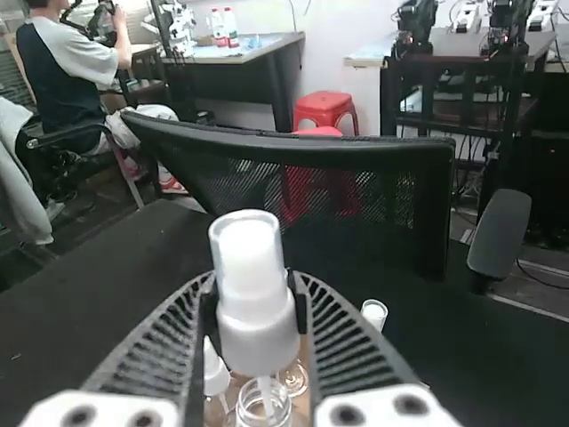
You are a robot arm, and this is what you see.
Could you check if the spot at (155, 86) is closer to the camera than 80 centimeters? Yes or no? no
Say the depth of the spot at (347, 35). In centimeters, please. 182.6 centimeters
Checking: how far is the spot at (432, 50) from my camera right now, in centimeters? 100.0 centimeters
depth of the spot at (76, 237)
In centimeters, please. 173.4 centimeters
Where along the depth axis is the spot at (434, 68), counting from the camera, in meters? 0.981 meters
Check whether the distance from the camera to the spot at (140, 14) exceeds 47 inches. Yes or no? yes
